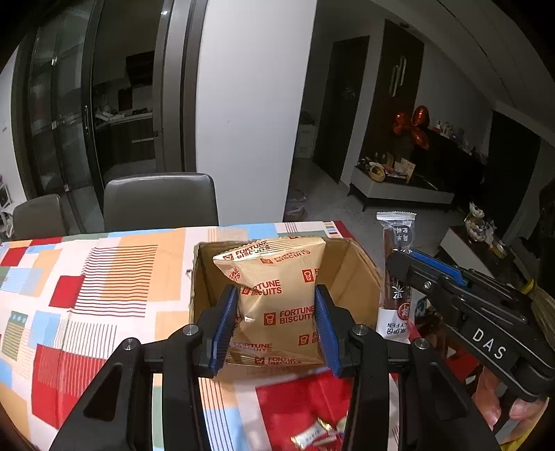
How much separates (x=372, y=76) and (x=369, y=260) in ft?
8.07

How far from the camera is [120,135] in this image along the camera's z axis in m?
2.31

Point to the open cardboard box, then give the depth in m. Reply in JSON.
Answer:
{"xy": [349, 274], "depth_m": 0.324}

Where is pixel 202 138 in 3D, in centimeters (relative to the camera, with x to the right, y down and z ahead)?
(-40.9, -54.9, 106.5)

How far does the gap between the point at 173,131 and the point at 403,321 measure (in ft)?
4.58

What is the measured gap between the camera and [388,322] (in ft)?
0.43

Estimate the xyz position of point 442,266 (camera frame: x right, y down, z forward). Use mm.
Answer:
(120, 22, 116)

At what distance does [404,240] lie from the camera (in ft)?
0.45

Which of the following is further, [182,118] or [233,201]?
[233,201]

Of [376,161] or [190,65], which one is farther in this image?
[376,161]

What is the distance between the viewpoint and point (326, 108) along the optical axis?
2.77 m

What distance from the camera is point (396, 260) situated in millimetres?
128

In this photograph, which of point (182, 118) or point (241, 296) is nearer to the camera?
point (241, 296)

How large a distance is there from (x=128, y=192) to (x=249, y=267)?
0.59 meters

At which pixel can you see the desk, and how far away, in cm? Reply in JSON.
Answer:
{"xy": [104, 277], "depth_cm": 35.8}

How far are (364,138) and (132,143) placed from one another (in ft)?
10.42

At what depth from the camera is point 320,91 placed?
2.77 metres

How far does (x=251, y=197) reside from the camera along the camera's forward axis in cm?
139.8

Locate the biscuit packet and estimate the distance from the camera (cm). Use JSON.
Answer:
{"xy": [274, 294], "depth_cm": 10.2}

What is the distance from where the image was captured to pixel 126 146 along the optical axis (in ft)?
8.01
